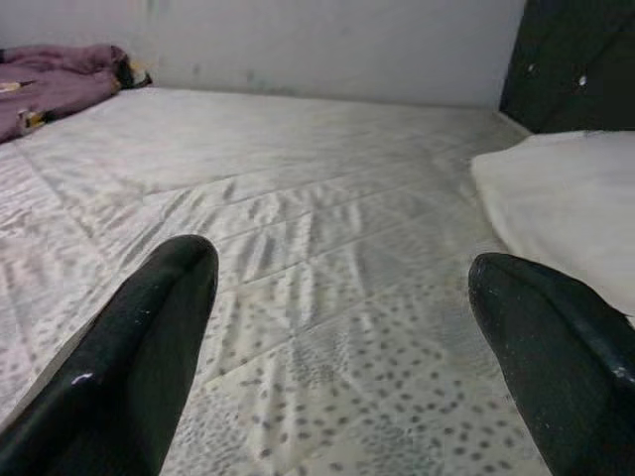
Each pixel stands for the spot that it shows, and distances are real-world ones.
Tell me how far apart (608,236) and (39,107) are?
3.775 ft

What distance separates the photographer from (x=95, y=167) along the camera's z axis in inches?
28.51

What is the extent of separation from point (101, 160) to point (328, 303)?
0.579 metres

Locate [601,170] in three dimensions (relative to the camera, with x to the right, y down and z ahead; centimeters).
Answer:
(32.1, -7.7, 45.4)

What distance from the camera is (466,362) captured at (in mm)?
363

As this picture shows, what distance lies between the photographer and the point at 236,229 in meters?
0.551

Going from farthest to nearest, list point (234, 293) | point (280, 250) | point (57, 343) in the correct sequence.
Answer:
point (280, 250)
point (234, 293)
point (57, 343)

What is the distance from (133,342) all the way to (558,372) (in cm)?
7.0

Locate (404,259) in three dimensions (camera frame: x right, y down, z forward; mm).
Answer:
(107, 28, 511)

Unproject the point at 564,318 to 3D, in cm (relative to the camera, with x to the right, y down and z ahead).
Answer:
(4.1, 1.4, 6.7)

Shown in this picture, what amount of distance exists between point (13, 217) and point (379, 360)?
21.02 inches

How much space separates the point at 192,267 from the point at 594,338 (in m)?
0.074

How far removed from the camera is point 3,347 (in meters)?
0.350

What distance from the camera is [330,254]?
1.668ft

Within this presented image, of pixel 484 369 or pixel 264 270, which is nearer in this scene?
pixel 484 369

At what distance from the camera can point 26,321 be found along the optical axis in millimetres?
378

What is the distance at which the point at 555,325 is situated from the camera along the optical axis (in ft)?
0.226

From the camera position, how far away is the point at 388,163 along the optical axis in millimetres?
824

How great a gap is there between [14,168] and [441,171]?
2.578ft

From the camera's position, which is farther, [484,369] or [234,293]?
[234,293]

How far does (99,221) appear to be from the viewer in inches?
21.76

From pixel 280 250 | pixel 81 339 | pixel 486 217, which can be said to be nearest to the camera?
pixel 81 339

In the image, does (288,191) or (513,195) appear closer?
(513,195)
